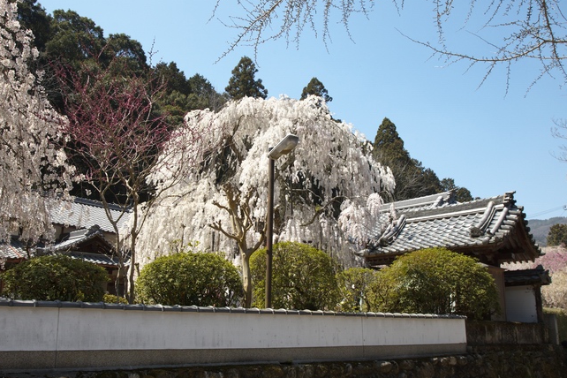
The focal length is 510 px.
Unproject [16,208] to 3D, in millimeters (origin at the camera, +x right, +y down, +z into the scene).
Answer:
(-4232, 315, 8035)

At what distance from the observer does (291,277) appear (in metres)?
8.56

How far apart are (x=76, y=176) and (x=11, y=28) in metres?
3.04

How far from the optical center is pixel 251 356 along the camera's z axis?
6.04 metres

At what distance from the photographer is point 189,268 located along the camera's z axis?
7092 mm

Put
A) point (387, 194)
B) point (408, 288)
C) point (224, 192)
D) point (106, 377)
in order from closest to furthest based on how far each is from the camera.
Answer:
point (106, 377), point (408, 288), point (224, 192), point (387, 194)

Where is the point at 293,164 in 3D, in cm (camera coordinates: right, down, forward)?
(24, -59, 1253)

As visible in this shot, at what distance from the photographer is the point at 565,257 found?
31.4m

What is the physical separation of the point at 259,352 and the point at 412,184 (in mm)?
29118

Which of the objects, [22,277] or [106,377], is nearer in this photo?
[106,377]

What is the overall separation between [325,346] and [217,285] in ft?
5.64

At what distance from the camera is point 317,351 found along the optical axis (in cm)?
682

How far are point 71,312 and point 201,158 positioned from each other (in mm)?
8389

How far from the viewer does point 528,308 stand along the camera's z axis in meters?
13.5

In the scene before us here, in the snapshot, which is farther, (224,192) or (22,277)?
(224,192)

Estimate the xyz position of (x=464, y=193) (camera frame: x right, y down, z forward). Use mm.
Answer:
(17828, 493, 50984)

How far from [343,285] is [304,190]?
11.9 feet

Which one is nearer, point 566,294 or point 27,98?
point 27,98

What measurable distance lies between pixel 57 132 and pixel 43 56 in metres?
18.6

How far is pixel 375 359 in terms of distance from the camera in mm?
7556

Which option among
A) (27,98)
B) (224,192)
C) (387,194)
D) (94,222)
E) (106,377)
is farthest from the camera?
(94,222)

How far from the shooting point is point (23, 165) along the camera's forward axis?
8.08 meters

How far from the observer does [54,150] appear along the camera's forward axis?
29.7 feet
